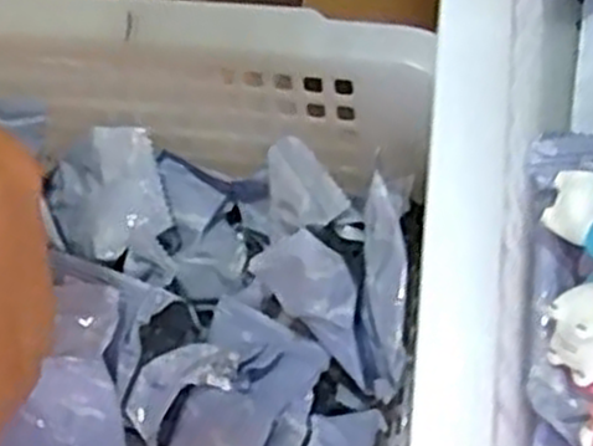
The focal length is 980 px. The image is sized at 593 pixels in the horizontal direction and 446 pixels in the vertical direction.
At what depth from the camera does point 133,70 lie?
1.109 feet

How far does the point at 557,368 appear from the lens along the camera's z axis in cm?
24.2

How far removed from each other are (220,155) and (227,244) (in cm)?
3.3

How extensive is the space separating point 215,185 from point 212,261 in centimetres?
2.9

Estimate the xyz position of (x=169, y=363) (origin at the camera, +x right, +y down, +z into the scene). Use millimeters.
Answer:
(-44, 48, 337)

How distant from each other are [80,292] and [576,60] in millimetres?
174

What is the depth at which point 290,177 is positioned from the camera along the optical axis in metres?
0.340

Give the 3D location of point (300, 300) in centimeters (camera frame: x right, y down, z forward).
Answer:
(0.1, 2.5, 31.7)

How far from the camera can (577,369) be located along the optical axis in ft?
0.764

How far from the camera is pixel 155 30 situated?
1.063 feet

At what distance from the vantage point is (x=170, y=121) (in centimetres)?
36.0

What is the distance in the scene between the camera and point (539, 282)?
25.3cm

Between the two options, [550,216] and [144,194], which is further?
[144,194]

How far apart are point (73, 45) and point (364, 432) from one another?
0.538ft

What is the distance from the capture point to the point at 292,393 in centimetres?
33.6

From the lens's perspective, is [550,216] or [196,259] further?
[196,259]

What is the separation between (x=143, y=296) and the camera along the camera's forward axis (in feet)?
1.085

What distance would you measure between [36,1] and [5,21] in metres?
0.013

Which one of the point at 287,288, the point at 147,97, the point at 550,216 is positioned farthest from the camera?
the point at 147,97

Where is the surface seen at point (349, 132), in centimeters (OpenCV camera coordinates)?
(1.9, -3.2, 34.6)

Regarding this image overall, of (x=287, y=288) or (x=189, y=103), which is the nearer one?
(x=287, y=288)

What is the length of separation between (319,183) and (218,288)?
0.207ft

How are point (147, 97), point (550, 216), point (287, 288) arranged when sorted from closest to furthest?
1. point (550, 216)
2. point (287, 288)
3. point (147, 97)
